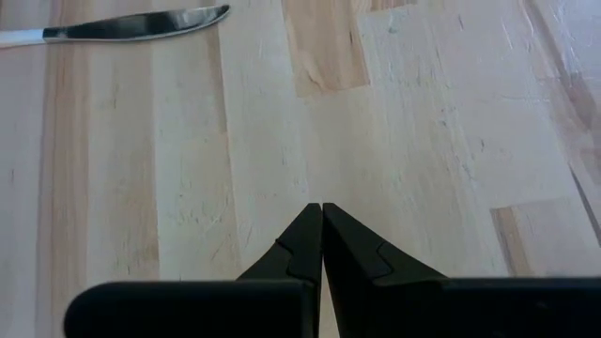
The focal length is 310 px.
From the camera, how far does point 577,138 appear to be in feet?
0.510

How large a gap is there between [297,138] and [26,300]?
178 millimetres

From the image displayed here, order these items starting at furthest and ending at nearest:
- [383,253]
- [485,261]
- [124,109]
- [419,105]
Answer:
[124,109] > [419,105] > [485,261] > [383,253]

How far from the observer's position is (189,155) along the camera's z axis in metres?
0.180

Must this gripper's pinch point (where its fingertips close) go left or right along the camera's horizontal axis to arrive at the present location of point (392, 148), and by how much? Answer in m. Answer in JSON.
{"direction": "right", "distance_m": 0.040}

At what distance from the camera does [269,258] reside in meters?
0.066

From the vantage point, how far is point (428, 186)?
159 millimetres

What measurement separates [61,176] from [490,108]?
0.836 ft

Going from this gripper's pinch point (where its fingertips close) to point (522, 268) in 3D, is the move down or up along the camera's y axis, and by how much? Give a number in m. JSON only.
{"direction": "down", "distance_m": 0.029}

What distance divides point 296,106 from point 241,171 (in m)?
0.049

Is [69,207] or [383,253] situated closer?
[383,253]

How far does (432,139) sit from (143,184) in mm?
166

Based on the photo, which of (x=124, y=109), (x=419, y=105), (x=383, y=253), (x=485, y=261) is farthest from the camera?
(x=124, y=109)

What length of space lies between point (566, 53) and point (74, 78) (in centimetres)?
30.0

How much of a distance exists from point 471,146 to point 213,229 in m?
0.146

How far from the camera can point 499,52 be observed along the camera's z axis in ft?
0.562

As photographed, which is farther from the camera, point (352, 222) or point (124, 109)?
point (124, 109)

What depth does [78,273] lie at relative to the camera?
0.171 m

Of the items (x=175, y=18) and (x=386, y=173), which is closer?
(x=386, y=173)

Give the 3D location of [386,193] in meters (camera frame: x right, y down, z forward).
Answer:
(0.046, 0.014, 0.161)

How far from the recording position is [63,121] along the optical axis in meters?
0.196

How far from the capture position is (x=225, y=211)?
6.66 inches

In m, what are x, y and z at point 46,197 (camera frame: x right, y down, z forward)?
(-0.154, 0.018, 0.185)

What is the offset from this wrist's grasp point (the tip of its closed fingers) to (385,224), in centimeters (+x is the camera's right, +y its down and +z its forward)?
(3.4, 1.1, 4.8)

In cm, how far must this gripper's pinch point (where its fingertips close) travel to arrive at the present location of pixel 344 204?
5.5

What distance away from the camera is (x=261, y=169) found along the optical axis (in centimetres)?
17.2

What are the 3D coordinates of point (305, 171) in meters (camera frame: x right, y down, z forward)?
(0.004, 0.002, 0.169)
